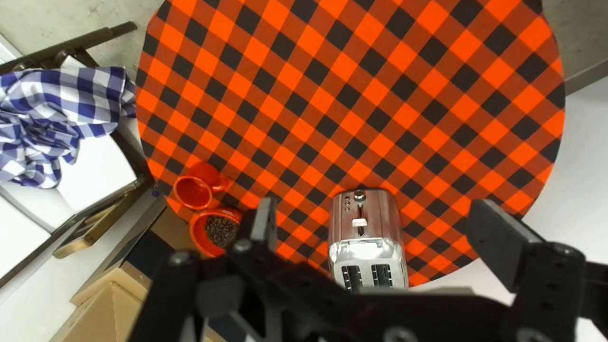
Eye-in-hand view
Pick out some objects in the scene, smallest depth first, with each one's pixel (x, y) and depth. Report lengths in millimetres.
- silver toaster: [365, 238]; 672 mm
- orange mug: [194, 190]; 846 mm
- orange bowl: [197, 232]; 903 mm
- blue checkered cloth: [45, 115]; 989 mm
- cardboard box: [109, 315]; 1096 mm
- cardboard box: [132, 265]; 1137 mm
- wooden chair: [95, 220]; 1185 mm

